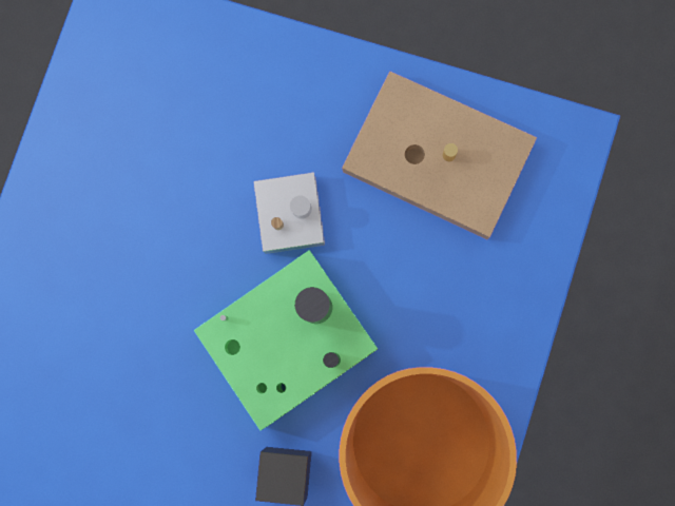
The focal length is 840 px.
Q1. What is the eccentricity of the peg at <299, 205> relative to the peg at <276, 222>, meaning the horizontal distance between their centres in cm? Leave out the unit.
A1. 3

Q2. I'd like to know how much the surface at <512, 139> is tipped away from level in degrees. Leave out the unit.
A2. 0

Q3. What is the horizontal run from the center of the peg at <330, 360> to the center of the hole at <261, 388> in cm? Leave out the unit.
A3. 7

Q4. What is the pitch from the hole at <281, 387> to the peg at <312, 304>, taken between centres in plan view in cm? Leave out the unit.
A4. 8

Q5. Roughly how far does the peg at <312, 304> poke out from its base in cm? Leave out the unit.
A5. 4

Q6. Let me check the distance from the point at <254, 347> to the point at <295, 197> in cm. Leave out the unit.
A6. 14

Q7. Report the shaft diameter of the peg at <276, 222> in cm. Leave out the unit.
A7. 1

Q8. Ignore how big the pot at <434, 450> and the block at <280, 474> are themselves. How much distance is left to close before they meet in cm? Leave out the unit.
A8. 3

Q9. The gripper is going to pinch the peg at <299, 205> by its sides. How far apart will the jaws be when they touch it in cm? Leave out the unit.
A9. 2

